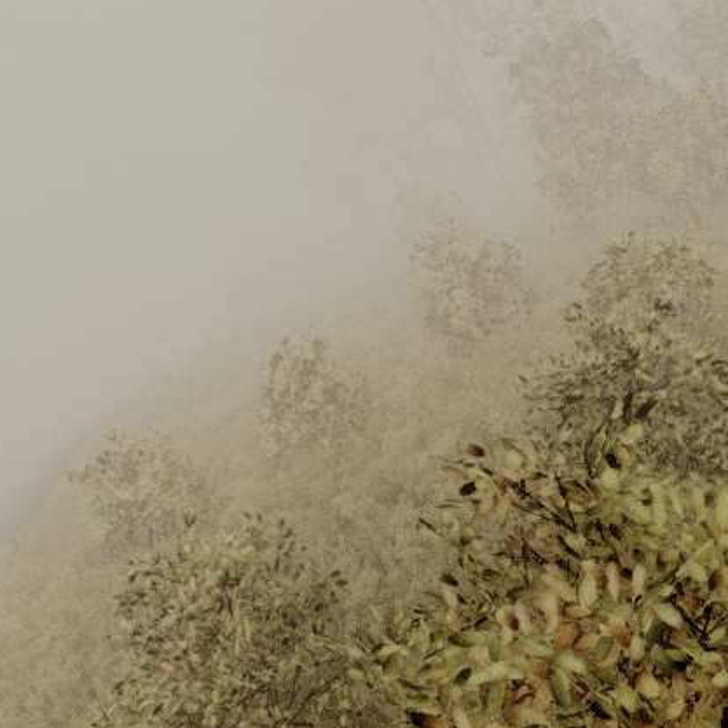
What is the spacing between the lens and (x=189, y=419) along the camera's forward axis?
598 inches

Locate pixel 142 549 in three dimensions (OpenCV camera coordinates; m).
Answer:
(-3.80, 3.13, 9.94)

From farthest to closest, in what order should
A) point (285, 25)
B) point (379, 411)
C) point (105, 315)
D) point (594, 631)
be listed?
point (105, 315), point (285, 25), point (379, 411), point (594, 631)

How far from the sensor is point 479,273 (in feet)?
39.4

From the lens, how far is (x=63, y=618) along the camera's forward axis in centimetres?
835

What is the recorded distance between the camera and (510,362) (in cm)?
1064

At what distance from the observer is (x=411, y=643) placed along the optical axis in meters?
3.40

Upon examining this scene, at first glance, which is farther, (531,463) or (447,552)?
(447,552)

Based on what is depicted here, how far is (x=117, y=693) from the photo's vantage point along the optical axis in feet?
15.8

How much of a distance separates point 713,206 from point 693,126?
2.26 m

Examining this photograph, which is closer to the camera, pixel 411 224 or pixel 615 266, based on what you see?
pixel 615 266

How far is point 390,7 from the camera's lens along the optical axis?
90.7ft

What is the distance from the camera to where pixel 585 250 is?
13.8 meters

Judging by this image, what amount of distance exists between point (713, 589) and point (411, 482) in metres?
6.00

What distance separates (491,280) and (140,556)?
803 centimetres

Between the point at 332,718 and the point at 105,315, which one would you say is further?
the point at 105,315

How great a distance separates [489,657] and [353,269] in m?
21.3

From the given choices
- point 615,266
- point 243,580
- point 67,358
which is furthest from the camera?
point 67,358

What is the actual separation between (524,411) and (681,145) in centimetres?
780

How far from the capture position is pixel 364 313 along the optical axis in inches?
670
